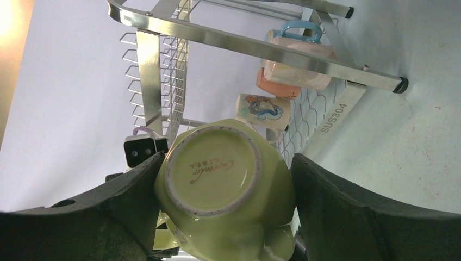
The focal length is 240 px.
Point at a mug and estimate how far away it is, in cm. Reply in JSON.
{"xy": [224, 191], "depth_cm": 10.2}
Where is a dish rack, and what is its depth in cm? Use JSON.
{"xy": [162, 33], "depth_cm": 30.2}
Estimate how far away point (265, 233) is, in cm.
10.7
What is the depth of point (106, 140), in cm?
82.2
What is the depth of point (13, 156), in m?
0.783
